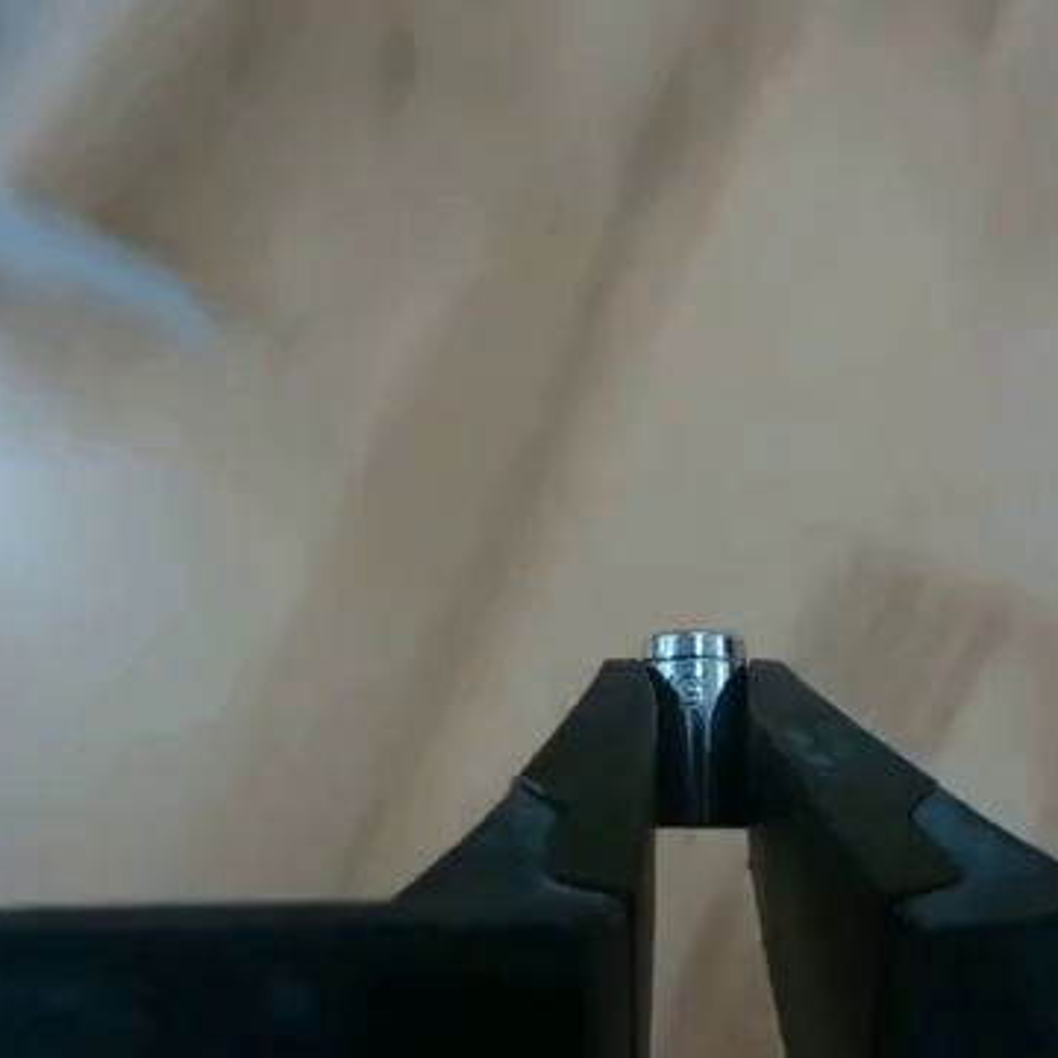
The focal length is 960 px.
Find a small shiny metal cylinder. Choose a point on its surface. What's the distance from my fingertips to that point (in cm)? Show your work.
Where the fingertips would meet: pixel (699, 704), depth ≈ 11.0 cm
Small shiny metal cylinder: pixel (697, 659), depth ≈ 10.6 cm
Forward = object depth − fingertip depth = 10.6 − 11.0 = -0.4 cm
Right of the fingertips ≈ 0.0 cm
Down from the fingertips ≈ -0.6 cm
Distance = √(forward² + right² + down²) = √((-0.4)² + 0.0² + (-0.6)²) = 0.7 cm
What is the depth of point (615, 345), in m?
0.179
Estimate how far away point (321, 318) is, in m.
0.186
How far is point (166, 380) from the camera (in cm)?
18.4
